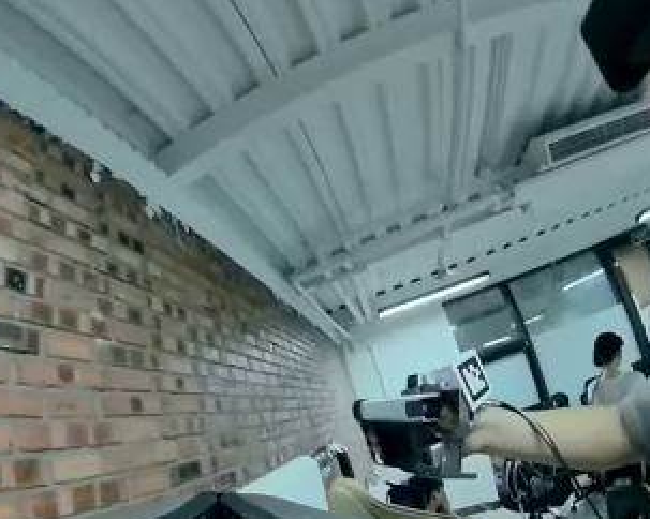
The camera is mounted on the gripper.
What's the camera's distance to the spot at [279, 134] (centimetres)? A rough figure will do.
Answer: about 166 centimetres
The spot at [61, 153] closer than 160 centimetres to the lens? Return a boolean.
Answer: true
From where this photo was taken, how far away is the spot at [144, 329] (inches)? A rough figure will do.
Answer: about 29 inches
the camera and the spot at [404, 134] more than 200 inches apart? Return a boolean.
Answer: false
